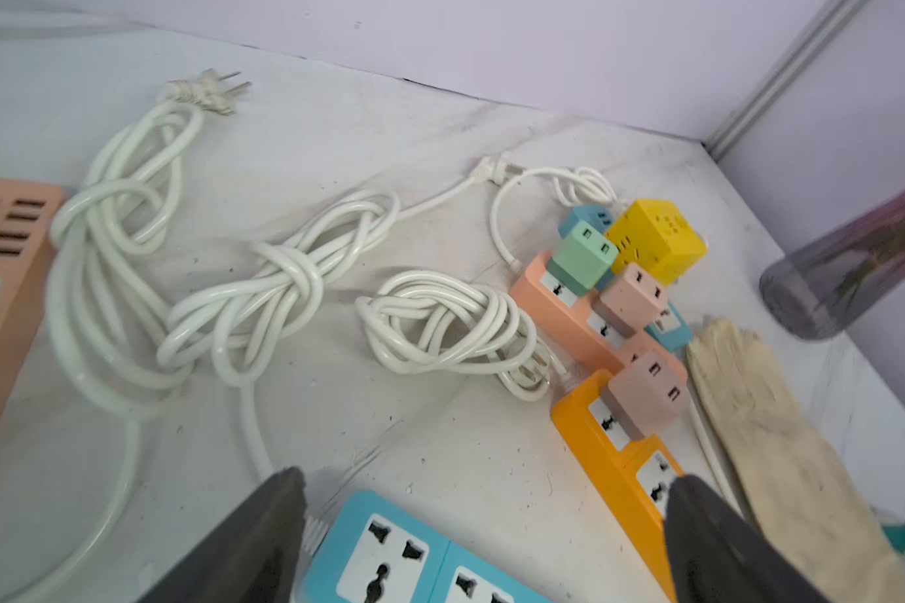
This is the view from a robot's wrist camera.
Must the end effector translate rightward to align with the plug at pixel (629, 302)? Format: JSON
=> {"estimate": true}
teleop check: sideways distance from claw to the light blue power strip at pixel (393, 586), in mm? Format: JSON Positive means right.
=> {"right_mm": -45}
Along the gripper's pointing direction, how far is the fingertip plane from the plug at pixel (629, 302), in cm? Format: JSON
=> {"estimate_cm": 23.4}
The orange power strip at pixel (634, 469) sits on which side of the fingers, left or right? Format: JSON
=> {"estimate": "right"}
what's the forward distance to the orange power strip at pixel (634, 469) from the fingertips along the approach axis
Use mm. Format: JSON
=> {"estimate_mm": 141}
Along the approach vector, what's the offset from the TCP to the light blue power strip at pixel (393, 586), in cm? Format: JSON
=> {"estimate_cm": 5.5}
